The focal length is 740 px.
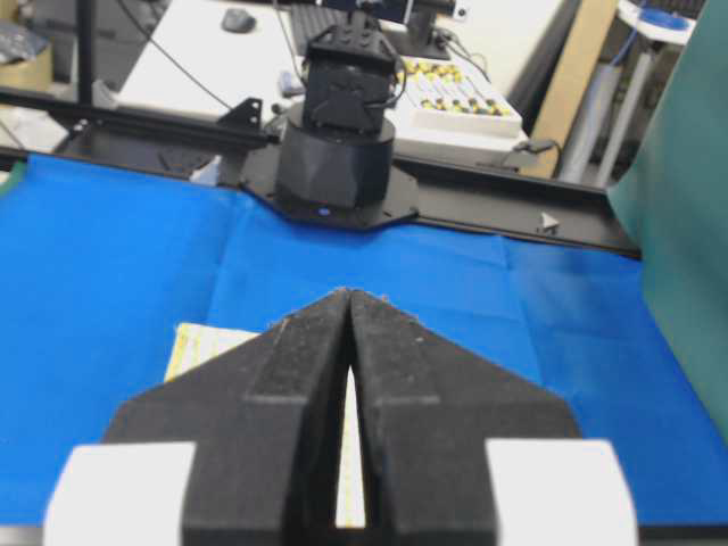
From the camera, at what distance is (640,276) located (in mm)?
788

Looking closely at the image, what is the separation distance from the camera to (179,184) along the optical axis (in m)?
0.820

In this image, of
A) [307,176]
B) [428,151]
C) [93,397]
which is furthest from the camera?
[428,151]

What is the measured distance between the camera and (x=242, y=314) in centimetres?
63.4

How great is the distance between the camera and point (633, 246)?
869mm

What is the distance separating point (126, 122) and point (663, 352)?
26.49 inches

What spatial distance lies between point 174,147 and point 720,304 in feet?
2.039

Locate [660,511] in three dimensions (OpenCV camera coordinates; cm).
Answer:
(21.1, 16.0, 51.9)

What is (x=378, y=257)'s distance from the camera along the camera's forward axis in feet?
2.459

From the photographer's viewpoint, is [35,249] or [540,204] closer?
[35,249]

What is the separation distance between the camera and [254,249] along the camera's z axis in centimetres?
72.5

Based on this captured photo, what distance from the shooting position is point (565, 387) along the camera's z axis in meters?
0.622

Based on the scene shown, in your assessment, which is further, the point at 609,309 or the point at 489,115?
the point at 489,115

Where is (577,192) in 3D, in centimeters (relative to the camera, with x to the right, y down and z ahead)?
(27.9, -11.6, 94.8)

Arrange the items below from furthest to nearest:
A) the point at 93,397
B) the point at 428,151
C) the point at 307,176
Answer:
the point at 428,151
the point at 307,176
the point at 93,397

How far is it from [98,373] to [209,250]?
187 mm

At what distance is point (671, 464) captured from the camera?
1.847 ft

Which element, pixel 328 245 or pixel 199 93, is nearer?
pixel 328 245

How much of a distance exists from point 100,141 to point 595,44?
6.488 ft

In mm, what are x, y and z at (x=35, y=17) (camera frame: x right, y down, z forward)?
(-1193, -981, 2721)

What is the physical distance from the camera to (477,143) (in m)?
1.100

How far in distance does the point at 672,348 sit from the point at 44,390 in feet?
1.785

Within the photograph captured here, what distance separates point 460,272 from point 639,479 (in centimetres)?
27.9
